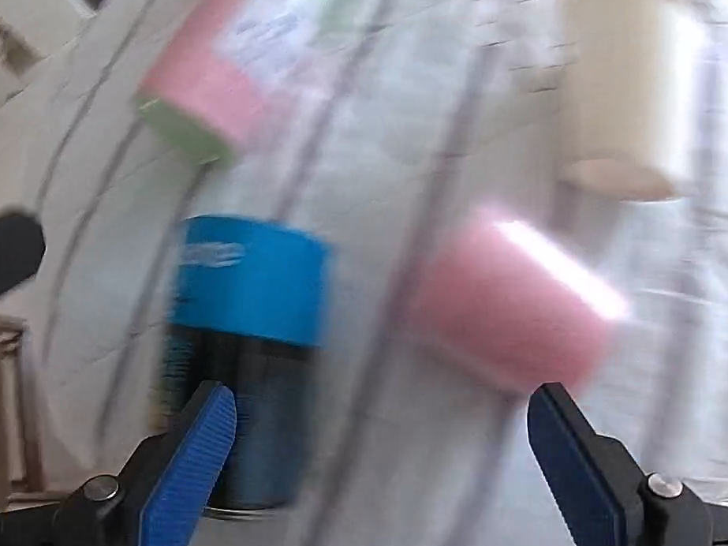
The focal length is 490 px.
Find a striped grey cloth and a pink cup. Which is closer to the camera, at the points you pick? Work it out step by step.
Striped grey cloth: at (425, 527), depth ≈ 18.6 cm
Pink cup: at (508, 307), depth ≈ 15.3 cm
Compare the depths: 15.3 < 18.6
Closer to the camera: pink cup
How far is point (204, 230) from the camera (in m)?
0.172
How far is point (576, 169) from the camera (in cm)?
19.6
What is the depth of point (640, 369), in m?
0.187
